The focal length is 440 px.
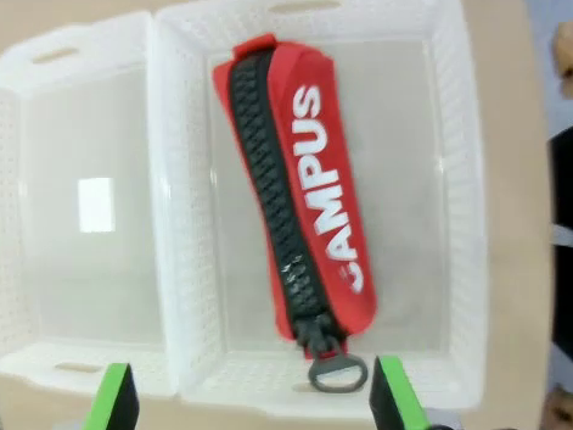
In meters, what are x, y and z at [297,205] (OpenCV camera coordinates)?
(0.006, -0.006, 0.248)

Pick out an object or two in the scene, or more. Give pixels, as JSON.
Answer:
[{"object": "pouch", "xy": [308, 188]}]

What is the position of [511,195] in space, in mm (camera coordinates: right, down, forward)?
(179, -18, 320)

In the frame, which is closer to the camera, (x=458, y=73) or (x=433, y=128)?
(x=458, y=73)

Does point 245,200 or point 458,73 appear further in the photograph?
point 245,200

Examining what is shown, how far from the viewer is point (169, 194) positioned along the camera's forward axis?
0.30 meters

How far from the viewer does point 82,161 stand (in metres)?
0.39

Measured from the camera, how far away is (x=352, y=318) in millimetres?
266

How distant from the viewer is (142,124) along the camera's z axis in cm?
37.1

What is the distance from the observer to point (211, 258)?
0.35 m

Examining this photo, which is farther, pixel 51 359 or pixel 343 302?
pixel 51 359

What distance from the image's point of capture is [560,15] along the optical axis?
1.10 meters

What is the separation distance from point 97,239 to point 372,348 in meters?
0.26

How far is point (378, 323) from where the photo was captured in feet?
1.11

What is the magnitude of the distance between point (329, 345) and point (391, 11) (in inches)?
9.36

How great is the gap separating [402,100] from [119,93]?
0.805 ft

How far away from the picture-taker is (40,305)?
0.40 m

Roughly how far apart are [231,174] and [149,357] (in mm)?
173
